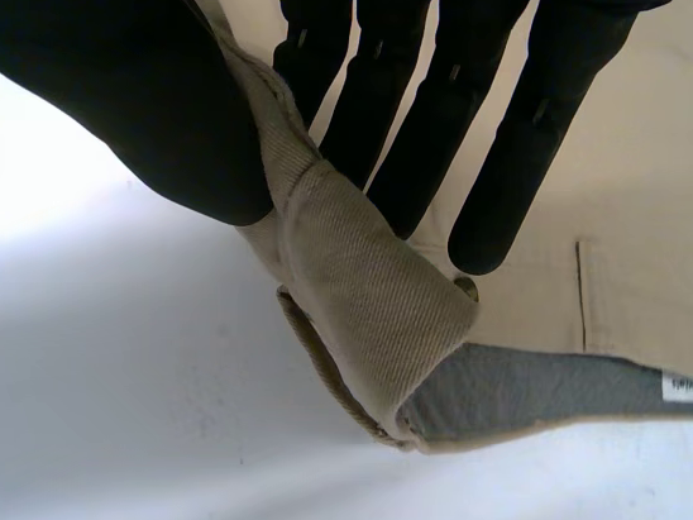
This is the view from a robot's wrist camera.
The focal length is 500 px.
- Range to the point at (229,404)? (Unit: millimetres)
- 244 millimeters
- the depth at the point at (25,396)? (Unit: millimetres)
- 230 millimeters
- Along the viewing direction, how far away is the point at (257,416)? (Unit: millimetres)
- 245 millimeters
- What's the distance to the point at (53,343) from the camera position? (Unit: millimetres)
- 236 millimeters
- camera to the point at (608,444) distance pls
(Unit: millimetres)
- 263 millimeters
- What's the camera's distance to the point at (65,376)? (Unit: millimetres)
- 234 millimeters
